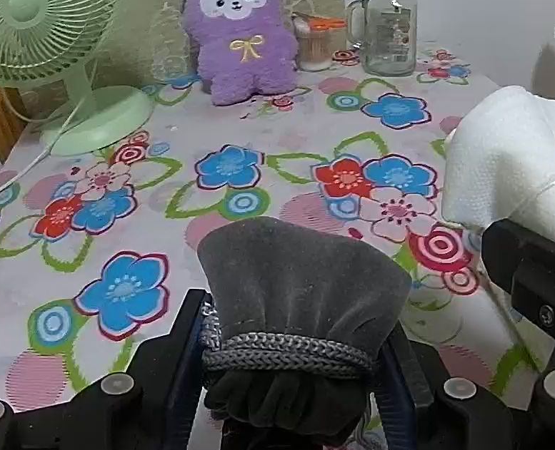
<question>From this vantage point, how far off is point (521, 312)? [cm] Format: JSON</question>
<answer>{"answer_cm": 9}</answer>
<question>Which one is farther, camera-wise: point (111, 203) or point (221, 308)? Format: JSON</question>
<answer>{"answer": "point (111, 203)"}</answer>
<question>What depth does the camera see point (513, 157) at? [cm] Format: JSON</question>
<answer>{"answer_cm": 10}</answer>
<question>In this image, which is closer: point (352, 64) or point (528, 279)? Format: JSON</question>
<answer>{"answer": "point (528, 279)"}</answer>
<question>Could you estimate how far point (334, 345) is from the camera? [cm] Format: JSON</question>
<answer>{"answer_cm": 9}</answer>
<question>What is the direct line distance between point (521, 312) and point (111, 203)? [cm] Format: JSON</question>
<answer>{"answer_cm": 41}</answer>
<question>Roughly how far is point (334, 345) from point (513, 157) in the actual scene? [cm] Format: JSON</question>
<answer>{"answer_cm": 7}</answer>
